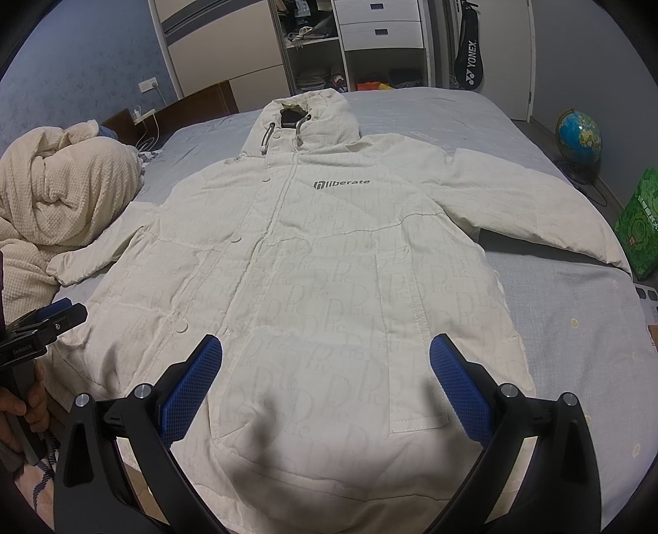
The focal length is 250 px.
(1) Does the spot at (334, 286) sit beyond the 40cm mark from the camera?
1) No 2) Yes
Solution: 1) No
(2) How much farther off is the spot at (504, 90) than the spot at (376, 167)?
1) 140.8cm 2) 84.4cm
Solution: 2) 84.4cm
(3) Can you see whether the spot at (308, 143) or the spot at (462, 153) is farther from the camera?
1) the spot at (308, 143) 2) the spot at (462, 153)
Solution: 1) the spot at (308, 143)
(4) For the spot at (467, 221) and the spot at (361, 444), which is farther from the camera?
1) the spot at (361, 444) 2) the spot at (467, 221)
Solution: 2) the spot at (467, 221)
